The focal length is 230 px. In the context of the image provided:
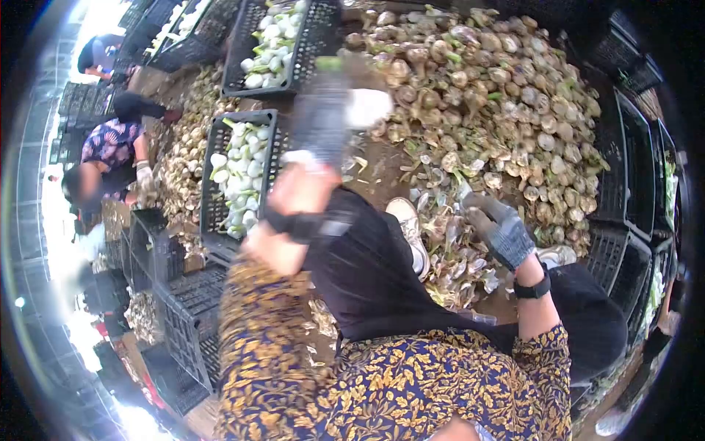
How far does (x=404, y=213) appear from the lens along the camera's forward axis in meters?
0.622

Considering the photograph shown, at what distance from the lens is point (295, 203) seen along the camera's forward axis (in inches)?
8.26

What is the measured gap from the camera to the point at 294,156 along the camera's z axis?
191 millimetres

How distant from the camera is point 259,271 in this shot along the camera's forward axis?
0.740 ft

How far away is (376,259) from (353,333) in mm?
149

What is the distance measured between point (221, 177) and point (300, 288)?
0.558 metres

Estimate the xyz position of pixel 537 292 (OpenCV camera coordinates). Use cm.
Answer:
(24.9, 9.4, 20.9)

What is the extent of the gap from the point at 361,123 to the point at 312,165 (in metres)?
0.066

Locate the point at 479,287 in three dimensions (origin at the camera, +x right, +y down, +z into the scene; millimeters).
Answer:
(413, 212, 612)

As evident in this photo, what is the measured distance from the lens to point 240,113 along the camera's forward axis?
0.550 metres

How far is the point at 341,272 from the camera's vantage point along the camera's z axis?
33.8 cm

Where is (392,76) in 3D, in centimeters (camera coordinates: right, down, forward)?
(12.1, -41.4, 54.2)

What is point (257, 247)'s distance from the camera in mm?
222

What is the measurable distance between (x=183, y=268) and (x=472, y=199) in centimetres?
146.6

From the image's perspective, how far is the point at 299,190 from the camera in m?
0.205

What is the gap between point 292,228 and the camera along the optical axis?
0.222 metres

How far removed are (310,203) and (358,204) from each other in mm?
153

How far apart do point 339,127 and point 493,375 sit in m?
0.321
